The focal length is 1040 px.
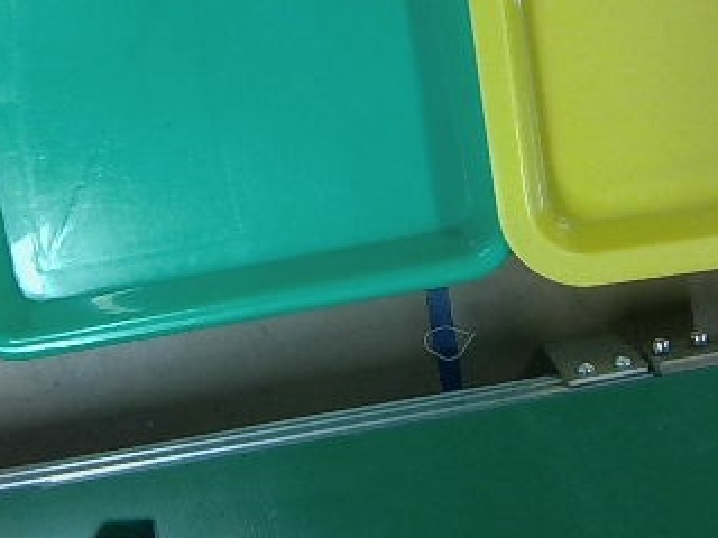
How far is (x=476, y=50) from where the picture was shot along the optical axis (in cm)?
42.5

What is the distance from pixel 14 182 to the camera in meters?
0.470

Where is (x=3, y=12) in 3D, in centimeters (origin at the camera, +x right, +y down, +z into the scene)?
(-15.7, -11.4, 45.8)

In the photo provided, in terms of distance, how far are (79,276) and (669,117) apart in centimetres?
27.2

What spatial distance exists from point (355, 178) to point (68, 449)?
18.2cm

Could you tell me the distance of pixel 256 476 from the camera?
41.9cm

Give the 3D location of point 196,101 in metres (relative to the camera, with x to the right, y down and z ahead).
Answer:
(-0.072, -0.074, 0.461)

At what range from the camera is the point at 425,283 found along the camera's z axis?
17.58 inches

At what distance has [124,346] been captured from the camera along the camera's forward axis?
1.587ft

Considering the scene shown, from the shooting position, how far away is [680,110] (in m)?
0.451

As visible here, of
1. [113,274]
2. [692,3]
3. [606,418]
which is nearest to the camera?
[606,418]

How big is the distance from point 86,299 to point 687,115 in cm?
28.0

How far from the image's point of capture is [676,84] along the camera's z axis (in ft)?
1.473

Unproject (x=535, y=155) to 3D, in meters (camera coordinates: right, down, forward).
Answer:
(0.076, -0.049, 0.445)

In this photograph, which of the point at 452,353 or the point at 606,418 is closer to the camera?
the point at 606,418

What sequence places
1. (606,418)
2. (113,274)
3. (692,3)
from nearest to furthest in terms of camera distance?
(606,418) → (692,3) → (113,274)

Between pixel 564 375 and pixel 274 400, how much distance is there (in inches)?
5.44

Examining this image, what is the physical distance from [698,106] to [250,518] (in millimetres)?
257

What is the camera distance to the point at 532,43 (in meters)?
0.449

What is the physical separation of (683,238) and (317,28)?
182 mm

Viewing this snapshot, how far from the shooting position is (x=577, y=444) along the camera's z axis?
0.410 m

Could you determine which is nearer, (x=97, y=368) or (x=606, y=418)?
(x=606, y=418)

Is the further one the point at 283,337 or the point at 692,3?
the point at 283,337
